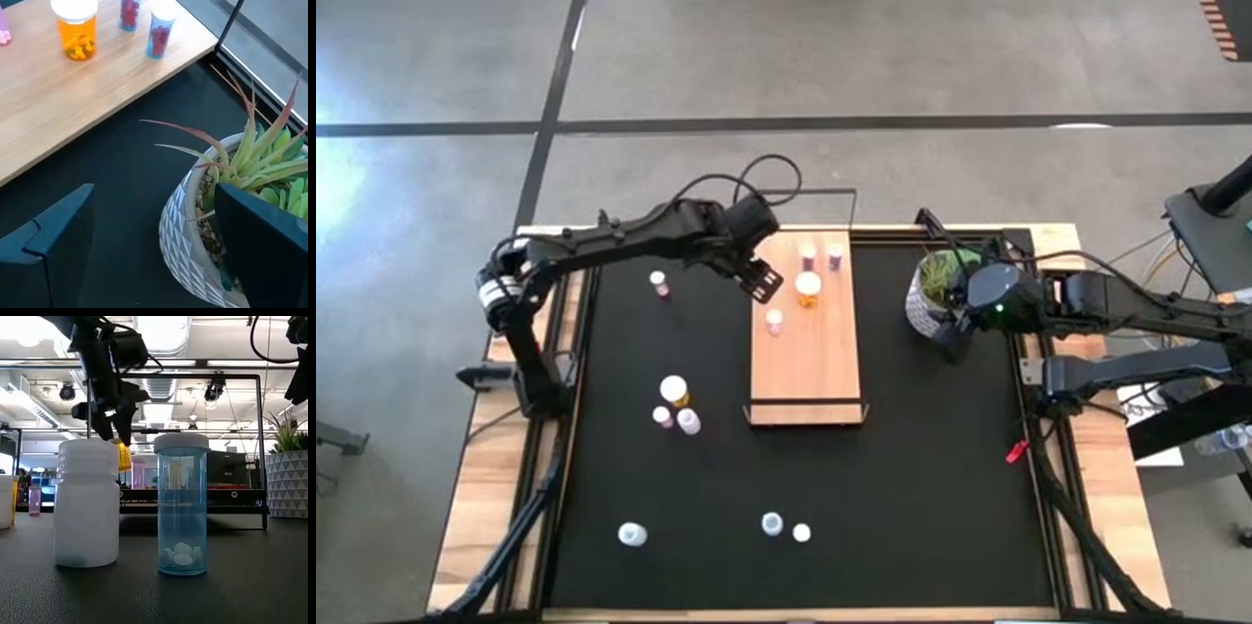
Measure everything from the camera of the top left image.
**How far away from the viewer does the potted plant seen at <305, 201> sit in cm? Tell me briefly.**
Roughly 16.4 centimeters.

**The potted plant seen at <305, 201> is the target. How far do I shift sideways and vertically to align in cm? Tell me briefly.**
8.8 centimeters right and 2.8 centimeters down.

